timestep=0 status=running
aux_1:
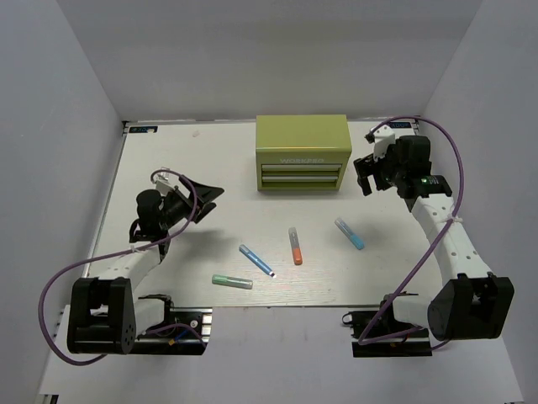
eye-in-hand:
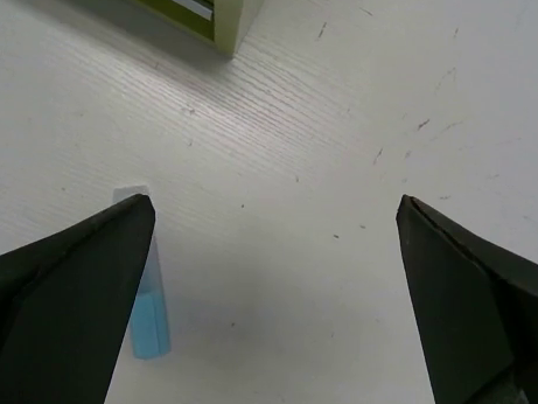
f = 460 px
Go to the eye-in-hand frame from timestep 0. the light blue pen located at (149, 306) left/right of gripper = left
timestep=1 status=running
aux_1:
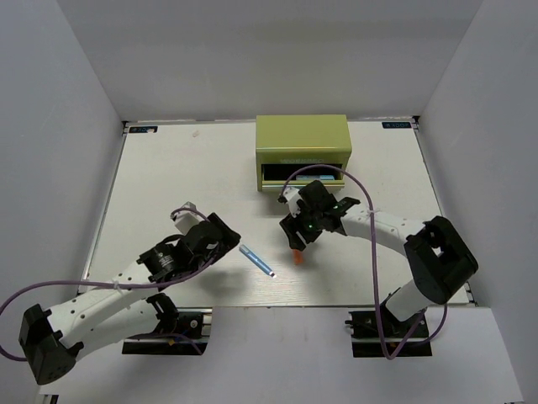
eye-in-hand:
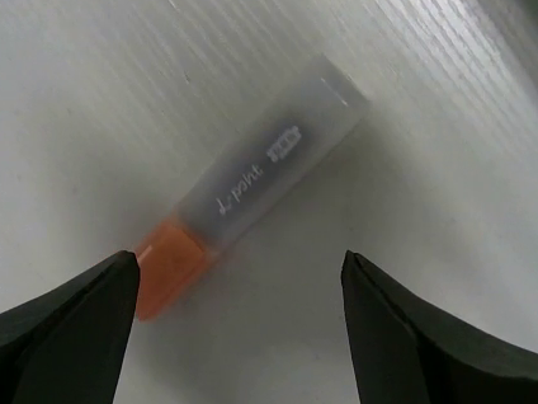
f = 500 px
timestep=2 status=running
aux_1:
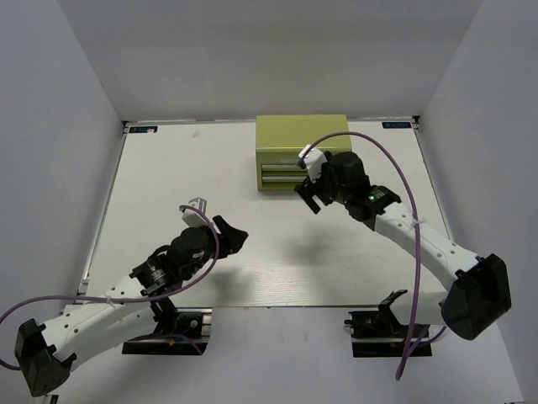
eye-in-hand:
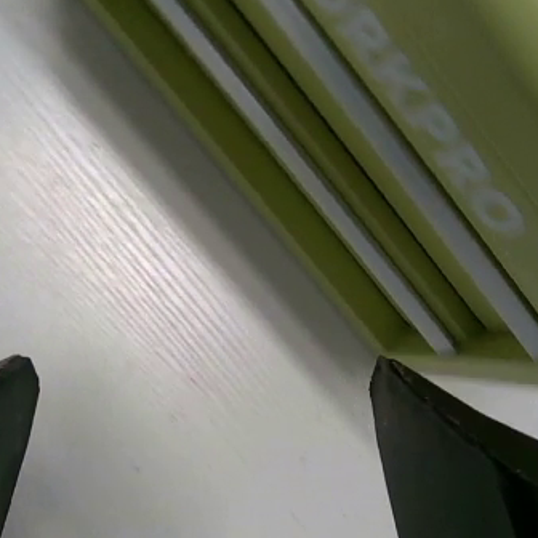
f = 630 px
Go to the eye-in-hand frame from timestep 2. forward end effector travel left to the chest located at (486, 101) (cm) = 6.8
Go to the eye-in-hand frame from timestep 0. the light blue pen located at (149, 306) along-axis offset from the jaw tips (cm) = 3.2
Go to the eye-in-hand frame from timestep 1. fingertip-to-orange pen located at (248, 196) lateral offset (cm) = 0.2 to the right
